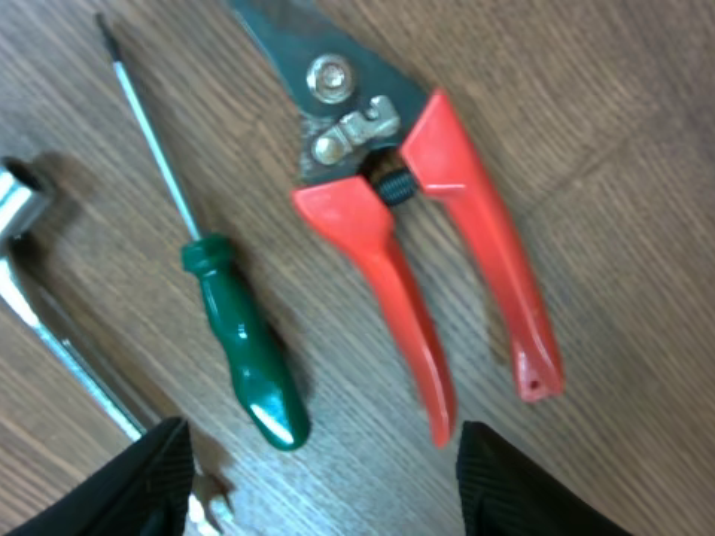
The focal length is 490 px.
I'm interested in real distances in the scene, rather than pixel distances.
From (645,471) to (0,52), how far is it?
0.256 metres

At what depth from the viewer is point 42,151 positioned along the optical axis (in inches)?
5.26

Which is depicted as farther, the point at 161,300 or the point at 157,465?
the point at 161,300

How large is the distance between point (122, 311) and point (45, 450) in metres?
0.062

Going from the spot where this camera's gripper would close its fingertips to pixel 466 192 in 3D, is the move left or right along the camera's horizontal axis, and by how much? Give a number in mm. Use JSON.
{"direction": "right", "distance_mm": 36}

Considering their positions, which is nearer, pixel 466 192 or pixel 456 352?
pixel 466 192

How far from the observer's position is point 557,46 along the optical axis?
0.142 m

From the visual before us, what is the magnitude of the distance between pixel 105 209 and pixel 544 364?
14.1 centimetres

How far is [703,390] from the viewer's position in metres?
0.182

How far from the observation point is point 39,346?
0.150 metres

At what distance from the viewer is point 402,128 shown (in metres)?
0.131

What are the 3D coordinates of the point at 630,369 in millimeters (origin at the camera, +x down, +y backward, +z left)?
(36, -175, -96)

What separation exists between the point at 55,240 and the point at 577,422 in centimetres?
18.7

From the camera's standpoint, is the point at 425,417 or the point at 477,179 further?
the point at 425,417

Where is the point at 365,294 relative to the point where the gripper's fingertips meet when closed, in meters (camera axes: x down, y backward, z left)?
(-0.026, -0.062, -0.009)

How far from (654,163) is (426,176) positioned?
7.7 centimetres

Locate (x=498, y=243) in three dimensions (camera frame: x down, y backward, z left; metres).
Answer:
(-0.007, -0.137, -0.039)

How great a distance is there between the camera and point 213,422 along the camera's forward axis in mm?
164

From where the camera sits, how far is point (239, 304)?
0.140 m

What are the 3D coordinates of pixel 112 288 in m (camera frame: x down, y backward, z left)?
(0.006, -0.147, 0.077)

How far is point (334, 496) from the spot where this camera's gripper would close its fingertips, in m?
0.097

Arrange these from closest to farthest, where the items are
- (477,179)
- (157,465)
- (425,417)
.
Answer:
(157,465), (477,179), (425,417)

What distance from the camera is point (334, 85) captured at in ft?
0.415

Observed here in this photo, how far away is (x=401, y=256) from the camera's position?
14.0cm

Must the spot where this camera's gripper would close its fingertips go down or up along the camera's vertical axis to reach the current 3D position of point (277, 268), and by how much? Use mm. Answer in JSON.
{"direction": "up", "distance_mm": 34}

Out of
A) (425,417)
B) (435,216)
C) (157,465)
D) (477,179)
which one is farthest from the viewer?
(425,417)

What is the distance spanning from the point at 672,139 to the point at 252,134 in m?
0.128
